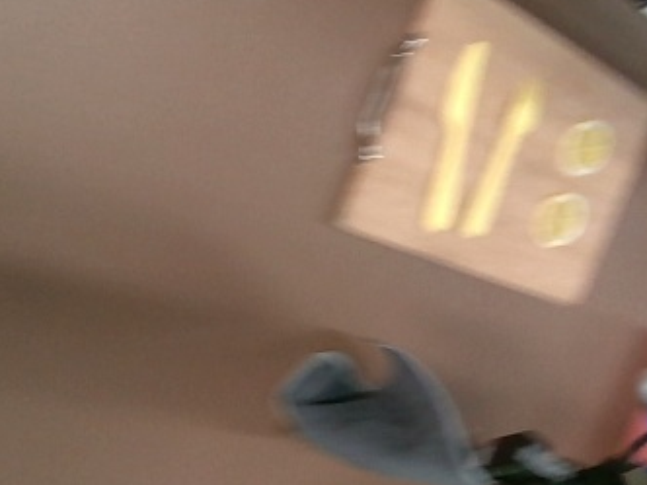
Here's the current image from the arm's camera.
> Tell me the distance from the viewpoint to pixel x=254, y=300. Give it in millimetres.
660 mm
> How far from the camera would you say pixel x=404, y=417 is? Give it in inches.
28.2 in
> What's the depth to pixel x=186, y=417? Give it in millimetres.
661 mm
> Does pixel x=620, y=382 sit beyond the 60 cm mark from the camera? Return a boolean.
true
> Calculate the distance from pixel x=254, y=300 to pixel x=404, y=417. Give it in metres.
0.188 m
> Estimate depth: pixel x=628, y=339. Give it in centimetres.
95.6 cm
